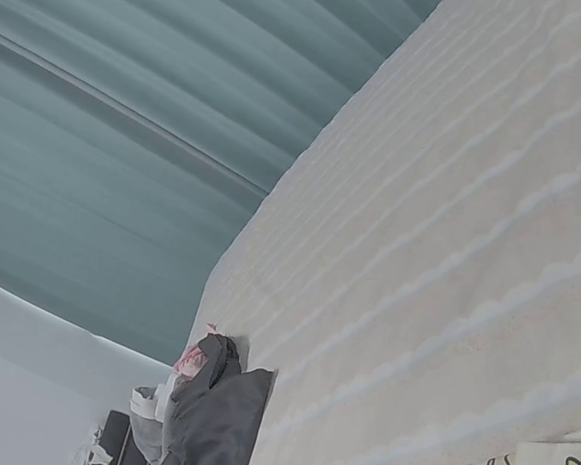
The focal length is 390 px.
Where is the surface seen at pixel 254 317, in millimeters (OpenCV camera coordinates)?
(-77, 169, 787)

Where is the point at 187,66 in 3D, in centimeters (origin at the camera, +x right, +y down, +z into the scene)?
(-41.4, -65.3, 153.4)

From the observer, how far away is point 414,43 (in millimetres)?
949

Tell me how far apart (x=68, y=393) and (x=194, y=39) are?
85.47 inches

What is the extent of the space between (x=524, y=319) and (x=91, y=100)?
1.871 m

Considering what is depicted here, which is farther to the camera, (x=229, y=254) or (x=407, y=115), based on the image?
(x=229, y=254)

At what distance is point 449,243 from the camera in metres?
0.339

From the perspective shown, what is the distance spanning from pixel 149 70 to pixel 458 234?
5.124 ft

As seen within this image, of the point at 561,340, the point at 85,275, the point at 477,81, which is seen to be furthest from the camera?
the point at 85,275

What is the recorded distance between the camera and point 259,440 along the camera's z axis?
46.5 centimetres

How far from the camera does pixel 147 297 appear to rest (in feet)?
7.659

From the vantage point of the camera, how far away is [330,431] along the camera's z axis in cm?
33.8

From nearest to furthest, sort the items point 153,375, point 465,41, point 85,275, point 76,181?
point 465,41 < point 76,181 < point 85,275 < point 153,375

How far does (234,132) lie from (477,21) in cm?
117.7

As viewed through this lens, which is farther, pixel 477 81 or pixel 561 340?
pixel 477 81

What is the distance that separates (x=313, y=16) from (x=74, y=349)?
7.871 ft

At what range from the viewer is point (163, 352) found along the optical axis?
2626mm

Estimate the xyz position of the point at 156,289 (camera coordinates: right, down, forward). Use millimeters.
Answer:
(-799, 311, 2290)

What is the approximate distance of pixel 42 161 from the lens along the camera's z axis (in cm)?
185.4

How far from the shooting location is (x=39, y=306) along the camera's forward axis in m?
2.468

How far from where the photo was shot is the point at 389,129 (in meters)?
0.696

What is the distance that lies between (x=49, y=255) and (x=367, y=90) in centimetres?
204.6

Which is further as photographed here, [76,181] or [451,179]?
[76,181]
